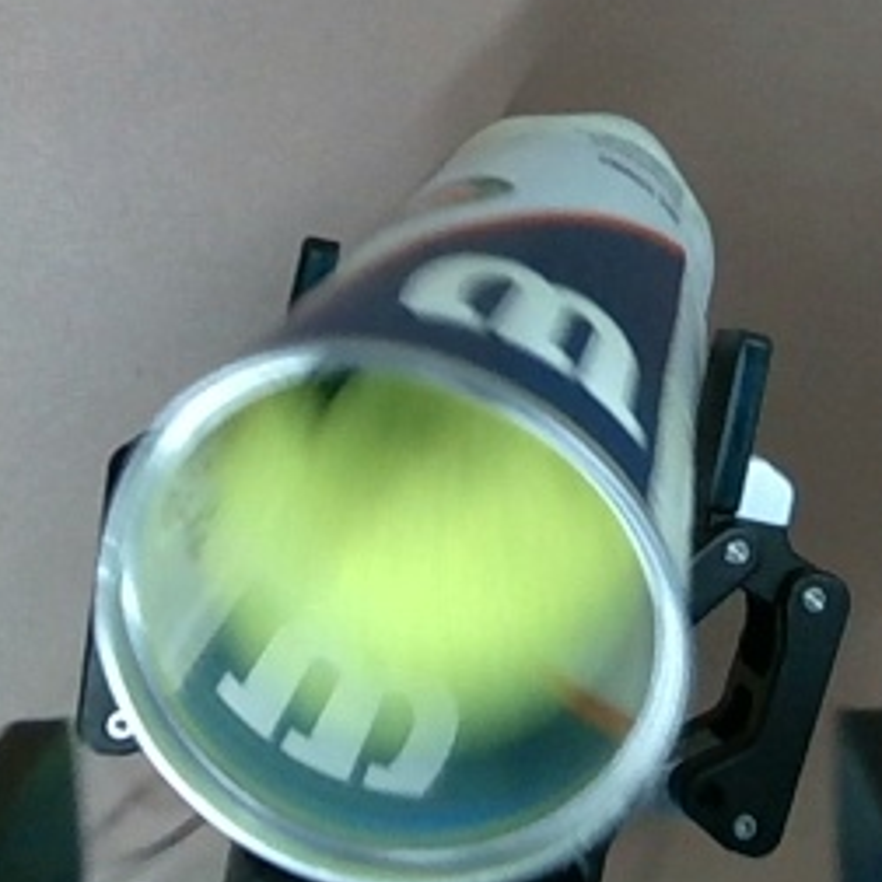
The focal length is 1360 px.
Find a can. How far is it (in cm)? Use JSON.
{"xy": [537, 288], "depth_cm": 18.4}
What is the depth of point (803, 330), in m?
0.380
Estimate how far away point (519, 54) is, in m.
0.352
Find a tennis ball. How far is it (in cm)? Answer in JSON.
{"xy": [390, 516], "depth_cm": 18.4}
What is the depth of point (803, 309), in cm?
37.8
